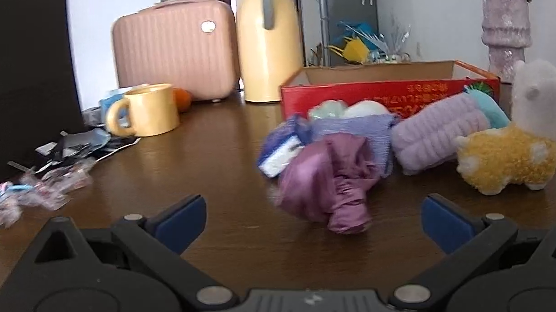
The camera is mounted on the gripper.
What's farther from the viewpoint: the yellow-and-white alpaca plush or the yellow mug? The yellow mug.
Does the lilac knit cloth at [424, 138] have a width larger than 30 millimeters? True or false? True.
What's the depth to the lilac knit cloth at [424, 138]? Roughly 313 millimeters.
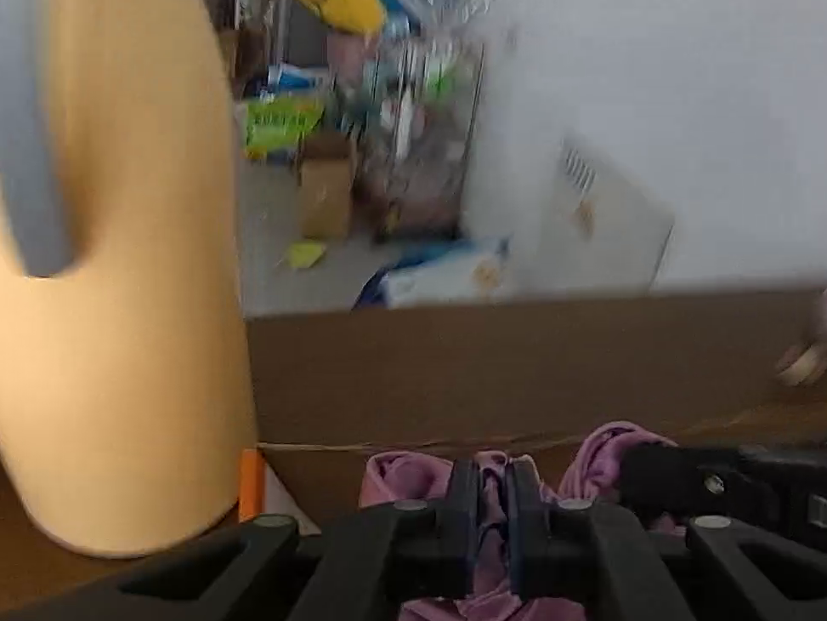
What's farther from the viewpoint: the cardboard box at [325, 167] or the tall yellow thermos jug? The cardboard box.
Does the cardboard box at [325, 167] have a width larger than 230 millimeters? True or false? False.
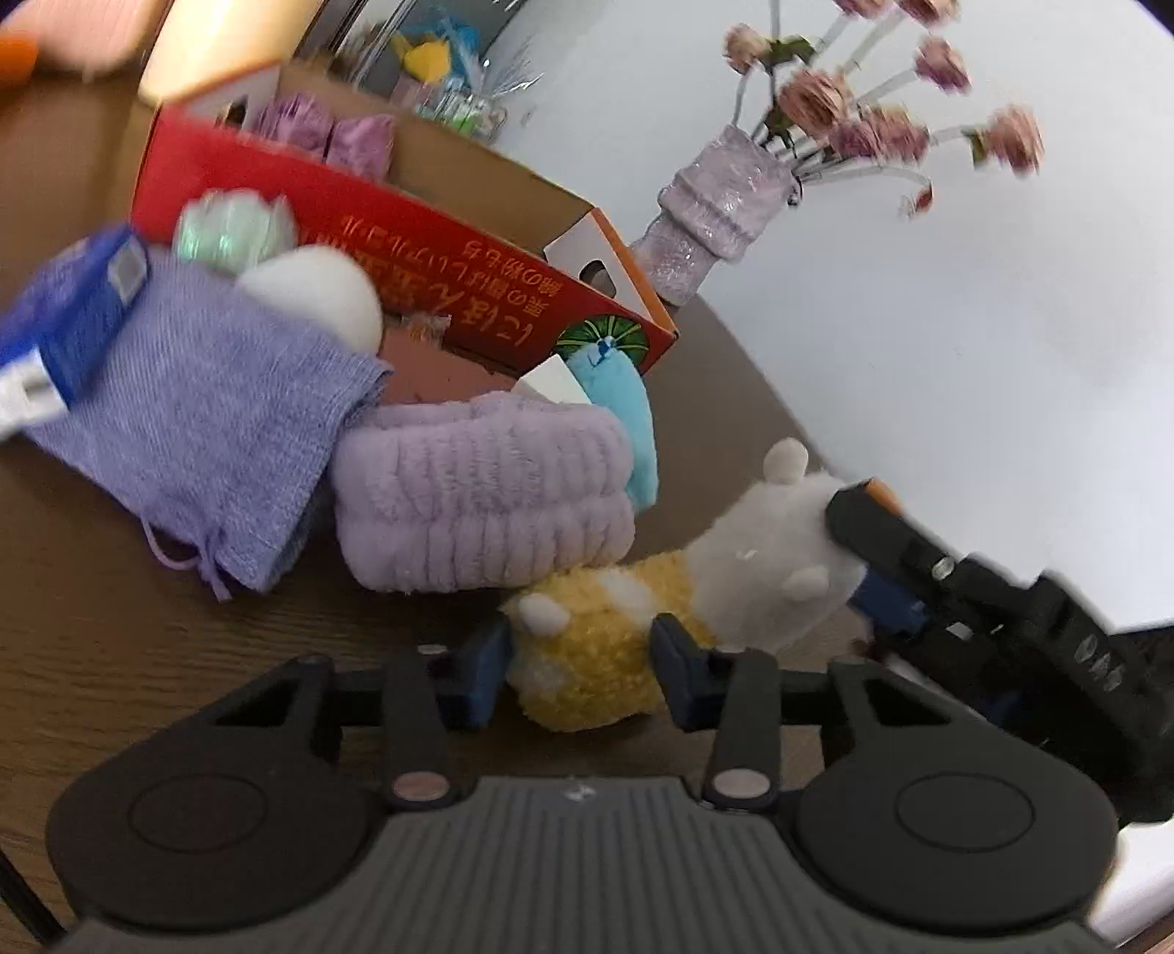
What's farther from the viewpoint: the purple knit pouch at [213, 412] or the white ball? The white ball.
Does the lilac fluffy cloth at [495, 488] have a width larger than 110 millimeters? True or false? False.
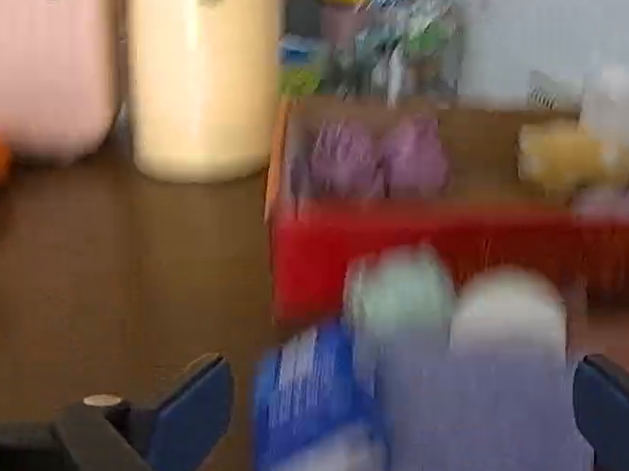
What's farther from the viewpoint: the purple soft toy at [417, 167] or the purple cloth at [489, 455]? The purple soft toy.
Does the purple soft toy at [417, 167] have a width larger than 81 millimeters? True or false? False.
